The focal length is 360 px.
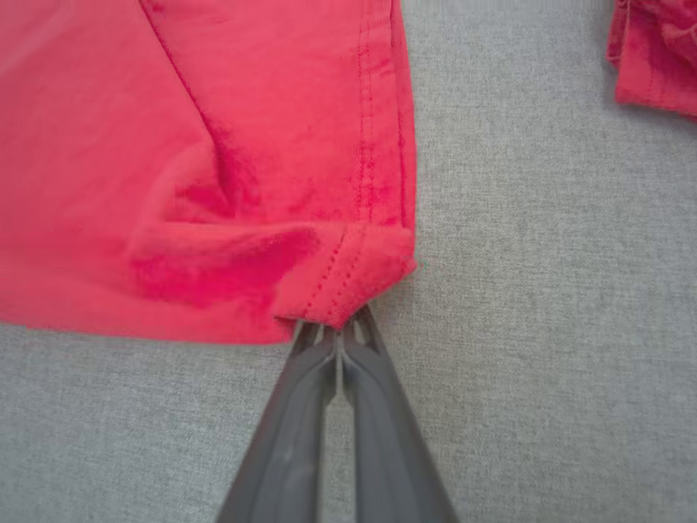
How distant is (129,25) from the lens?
0.687ft

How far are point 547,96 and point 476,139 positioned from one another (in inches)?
1.61

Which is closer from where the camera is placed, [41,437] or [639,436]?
[639,436]

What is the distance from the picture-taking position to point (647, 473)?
0.344ft

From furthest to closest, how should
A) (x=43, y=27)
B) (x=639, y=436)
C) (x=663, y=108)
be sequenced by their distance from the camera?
(x=43, y=27) → (x=663, y=108) → (x=639, y=436)

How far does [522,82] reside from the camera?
0.536 ft

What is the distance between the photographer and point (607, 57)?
0.523 feet

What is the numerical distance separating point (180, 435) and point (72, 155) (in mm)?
151

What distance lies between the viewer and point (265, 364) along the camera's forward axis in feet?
0.438

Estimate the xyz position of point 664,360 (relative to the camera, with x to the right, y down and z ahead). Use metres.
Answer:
(0.104, 0.033, 0.113)

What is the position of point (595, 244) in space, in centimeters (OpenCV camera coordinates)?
(9.1, -0.6, 12.9)

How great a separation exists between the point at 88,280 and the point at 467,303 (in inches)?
6.15

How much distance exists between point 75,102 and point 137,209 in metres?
0.095

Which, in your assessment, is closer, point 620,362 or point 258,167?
point 620,362

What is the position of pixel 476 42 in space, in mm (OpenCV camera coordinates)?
(66, -113, 181)

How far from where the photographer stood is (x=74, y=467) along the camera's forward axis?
0.445ft

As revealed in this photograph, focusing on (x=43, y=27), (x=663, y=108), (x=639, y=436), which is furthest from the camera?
(x=43, y=27)

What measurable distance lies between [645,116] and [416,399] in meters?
0.152

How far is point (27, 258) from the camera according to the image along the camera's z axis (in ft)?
0.525

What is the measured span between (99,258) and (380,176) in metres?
0.126

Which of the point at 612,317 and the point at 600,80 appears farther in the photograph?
the point at 600,80

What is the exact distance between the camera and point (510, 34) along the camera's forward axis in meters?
0.180

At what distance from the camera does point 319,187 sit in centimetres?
15.1
